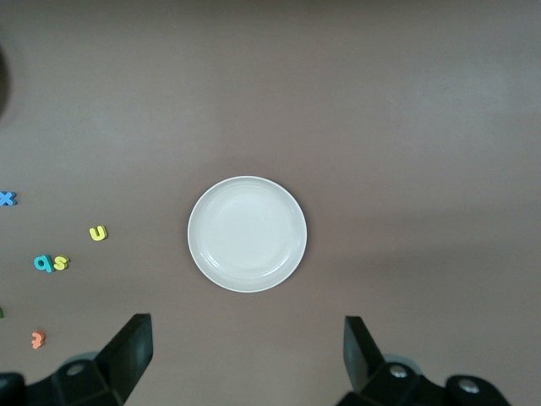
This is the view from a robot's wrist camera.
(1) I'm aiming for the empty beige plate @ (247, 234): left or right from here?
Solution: Left.
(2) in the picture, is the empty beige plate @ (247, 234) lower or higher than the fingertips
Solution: Higher.
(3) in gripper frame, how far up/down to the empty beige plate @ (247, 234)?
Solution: 39 mm down.
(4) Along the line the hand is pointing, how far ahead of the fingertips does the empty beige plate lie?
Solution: About 400 mm.
